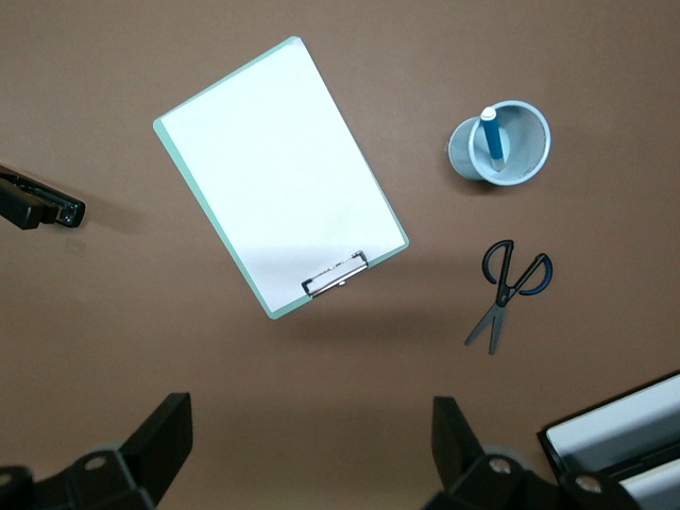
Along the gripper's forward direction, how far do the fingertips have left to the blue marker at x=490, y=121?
~11.1 in
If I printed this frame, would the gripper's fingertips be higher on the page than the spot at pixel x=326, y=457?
yes
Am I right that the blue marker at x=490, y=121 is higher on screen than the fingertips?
yes
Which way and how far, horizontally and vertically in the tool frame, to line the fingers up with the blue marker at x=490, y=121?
6.6 in to the right; 6.6 in up
